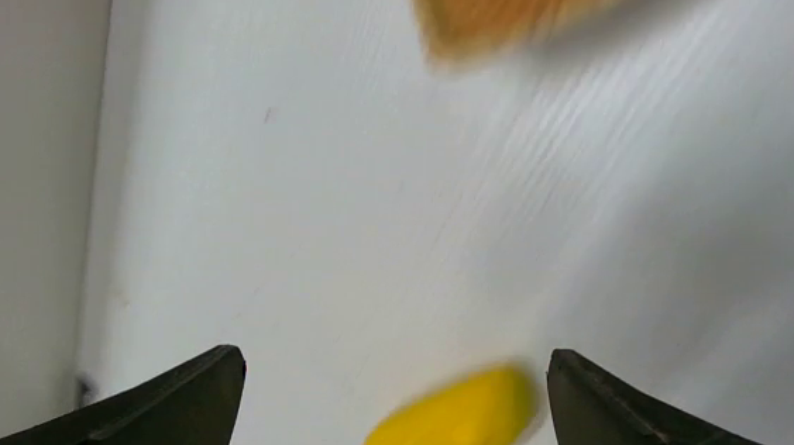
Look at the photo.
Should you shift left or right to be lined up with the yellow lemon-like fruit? The lateral correction needed for the yellow lemon-like fruit is to the right.
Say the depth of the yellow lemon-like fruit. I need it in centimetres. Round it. The distance from the camera to the yellow lemon-like fruit is 29 cm.
